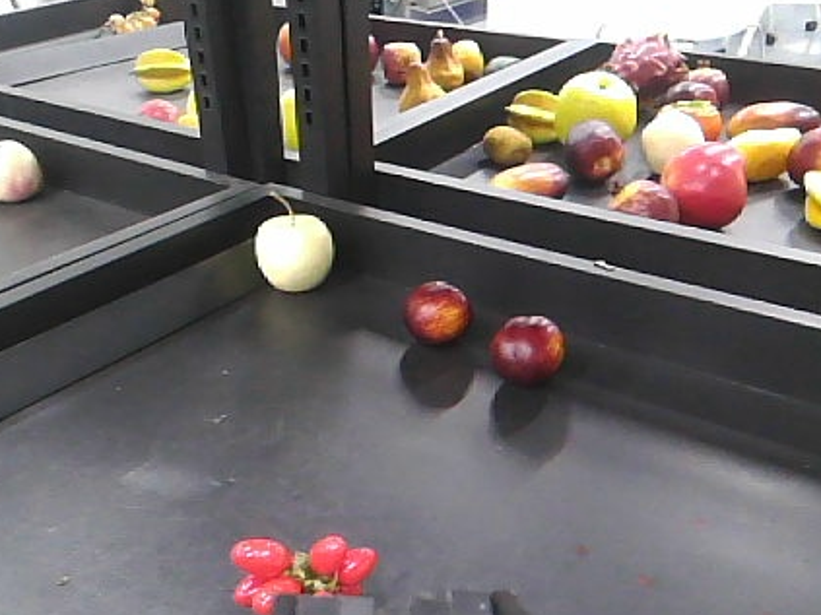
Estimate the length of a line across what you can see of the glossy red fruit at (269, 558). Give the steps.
Actual span ≈ 3.7 cm
Edge pixels: (234, 547), (289, 565)
Apparent span = √((289 − 234)² + (565 − 547)²) = 58 px
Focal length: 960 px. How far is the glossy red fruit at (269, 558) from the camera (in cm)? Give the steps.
Distance from the camera = focal length × actual span ÷ apparent span = 960 × 3.7 ÷ 58 = 61.2 cm
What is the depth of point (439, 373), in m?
0.858
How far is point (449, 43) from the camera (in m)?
1.560
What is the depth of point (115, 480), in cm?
72.8
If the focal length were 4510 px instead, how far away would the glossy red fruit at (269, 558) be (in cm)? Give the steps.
Distance from the camera = focal length × actual span ÷ apparent span = 4510 × 3.7 ÷ 58 = 287.7 cm
